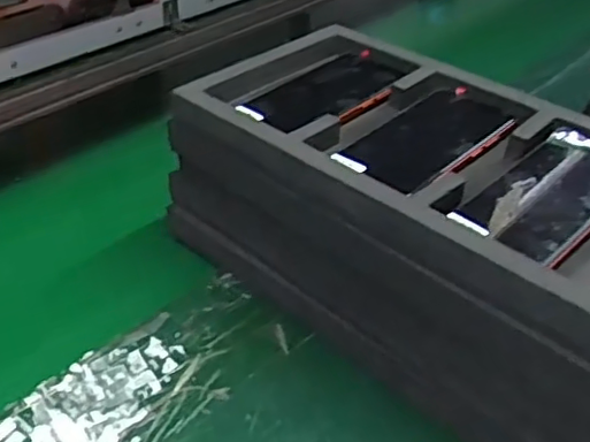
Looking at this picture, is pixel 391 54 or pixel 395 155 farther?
pixel 391 54

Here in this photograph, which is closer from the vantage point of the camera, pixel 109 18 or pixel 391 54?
pixel 391 54

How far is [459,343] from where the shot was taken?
0.474 m

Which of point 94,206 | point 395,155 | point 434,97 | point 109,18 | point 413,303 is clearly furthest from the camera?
point 109,18

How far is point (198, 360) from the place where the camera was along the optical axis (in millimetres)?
567

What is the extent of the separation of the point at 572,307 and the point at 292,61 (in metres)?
0.386

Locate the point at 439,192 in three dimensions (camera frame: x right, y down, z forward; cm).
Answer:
(10.2, -2.0, 50.2)

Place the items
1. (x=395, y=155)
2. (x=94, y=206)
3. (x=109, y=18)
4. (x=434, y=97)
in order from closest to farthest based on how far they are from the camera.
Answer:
(x=395, y=155) → (x=434, y=97) → (x=94, y=206) → (x=109, y=18)

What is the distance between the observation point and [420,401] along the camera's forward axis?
0.521 metres

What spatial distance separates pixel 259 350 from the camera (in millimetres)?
581

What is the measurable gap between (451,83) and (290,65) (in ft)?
0.507

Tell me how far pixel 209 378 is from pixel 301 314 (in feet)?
0.319

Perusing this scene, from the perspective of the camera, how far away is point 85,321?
105.2cm

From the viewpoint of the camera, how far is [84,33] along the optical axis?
109.0 cm

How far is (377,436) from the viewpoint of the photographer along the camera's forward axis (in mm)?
514

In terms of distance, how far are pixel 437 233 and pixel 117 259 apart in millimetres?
478

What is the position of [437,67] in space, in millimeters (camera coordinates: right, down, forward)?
(133, -144, 670)

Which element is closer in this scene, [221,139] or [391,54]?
[221,139]

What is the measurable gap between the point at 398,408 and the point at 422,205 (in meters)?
0.161

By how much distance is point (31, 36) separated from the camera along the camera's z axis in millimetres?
1048

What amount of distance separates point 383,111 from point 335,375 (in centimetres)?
24.1

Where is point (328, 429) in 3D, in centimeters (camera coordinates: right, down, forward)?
(2.4, 15.4, 51.2)

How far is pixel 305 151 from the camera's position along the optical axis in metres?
0.534
